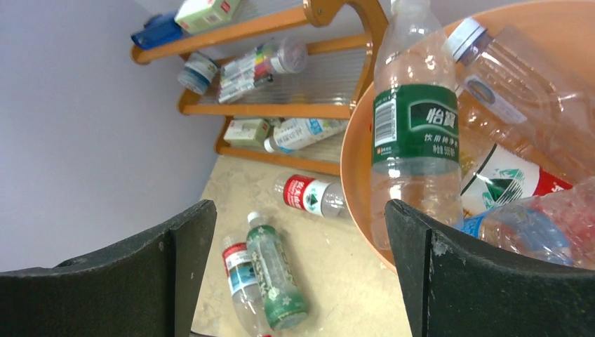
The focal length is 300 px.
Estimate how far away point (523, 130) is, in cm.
24.8
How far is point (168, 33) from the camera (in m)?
0.541
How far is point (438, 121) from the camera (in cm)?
20.8
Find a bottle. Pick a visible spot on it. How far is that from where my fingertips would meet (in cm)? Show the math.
Where the fingertips would meet: pixel (300, 204), depth ~ 15.0 cm
Bottle: pixel (416, 170), depth ~ 20.4 cm
Ahead = object depth - fingertip depth = 20.4 - 15.0 = 5.4 cm
Right of the fingertips ~ 7.8 cm
Down from the fingertips ~ -1.7 cm
Total distance = sqrt(ahead**2 + right**2 + down**2) = sqrt(5.4**2 + 7.8**2 + (-1.7)**2) = 9.6 cm
